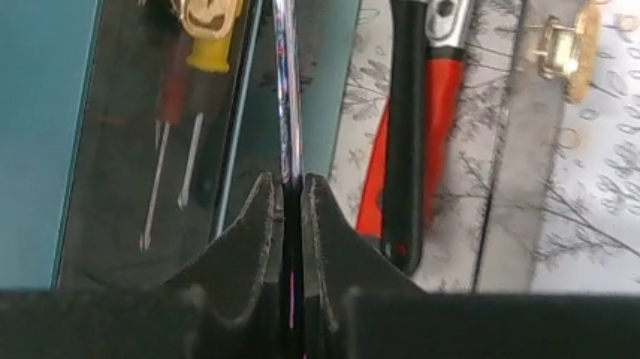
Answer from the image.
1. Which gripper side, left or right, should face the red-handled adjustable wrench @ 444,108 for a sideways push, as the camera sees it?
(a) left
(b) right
b
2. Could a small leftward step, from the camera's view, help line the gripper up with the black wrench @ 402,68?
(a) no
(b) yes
a
